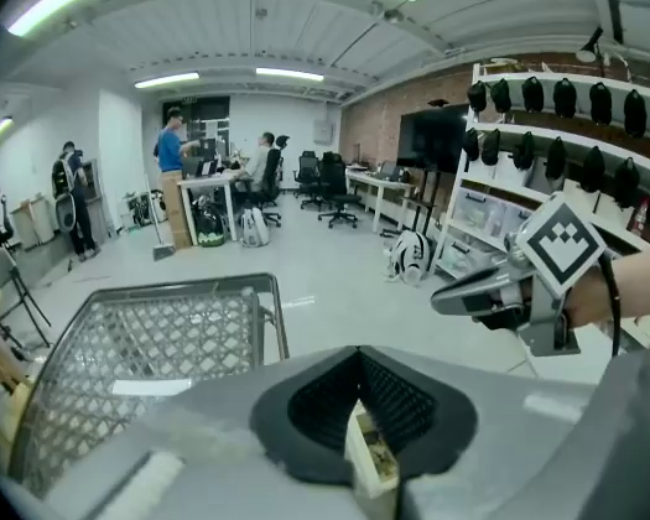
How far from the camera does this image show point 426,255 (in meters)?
1.50

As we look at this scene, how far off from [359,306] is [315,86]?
14.656 ft

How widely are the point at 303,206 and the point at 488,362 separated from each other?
367.4cm

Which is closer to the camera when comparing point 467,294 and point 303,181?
point 467,294

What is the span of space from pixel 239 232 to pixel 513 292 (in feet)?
8.47

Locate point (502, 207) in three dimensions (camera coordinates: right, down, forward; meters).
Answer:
(1.214, -0.364, 0.926)

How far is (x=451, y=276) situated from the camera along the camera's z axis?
1.68 m

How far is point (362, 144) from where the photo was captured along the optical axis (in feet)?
11.78

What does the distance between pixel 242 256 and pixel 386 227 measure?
84.29 inches

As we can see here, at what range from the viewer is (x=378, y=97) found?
9.218 ft

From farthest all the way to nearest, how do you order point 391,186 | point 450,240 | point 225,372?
point 391,186
point 450,240
point 225,372

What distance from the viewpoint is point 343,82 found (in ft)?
10.17

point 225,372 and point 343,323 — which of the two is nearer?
point 225,372

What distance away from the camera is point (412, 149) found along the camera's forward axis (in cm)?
188.2

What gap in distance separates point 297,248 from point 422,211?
1760mm

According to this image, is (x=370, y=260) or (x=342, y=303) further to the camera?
(x=370, y=260)

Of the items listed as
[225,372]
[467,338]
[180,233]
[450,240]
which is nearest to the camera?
[225,372]

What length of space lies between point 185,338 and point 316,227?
2.48 metres

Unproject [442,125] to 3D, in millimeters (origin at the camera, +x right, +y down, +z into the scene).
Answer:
(1155, -1379, 1404)

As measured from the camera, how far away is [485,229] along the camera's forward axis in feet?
3.58

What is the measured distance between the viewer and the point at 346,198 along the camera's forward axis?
260.3cm

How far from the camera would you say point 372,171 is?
135.20 inches

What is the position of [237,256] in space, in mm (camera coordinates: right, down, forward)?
(-914, -28, 1889)
